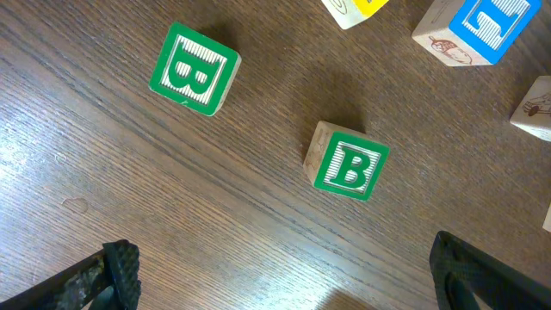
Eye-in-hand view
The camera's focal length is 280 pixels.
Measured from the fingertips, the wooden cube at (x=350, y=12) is 10.9 cm away.
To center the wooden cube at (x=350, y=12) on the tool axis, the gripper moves 3.4 cm to the right and 7.5 cm up.
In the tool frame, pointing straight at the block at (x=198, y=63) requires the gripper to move up.
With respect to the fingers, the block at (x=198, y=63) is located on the left.
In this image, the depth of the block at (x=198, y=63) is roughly 11.8 cm.
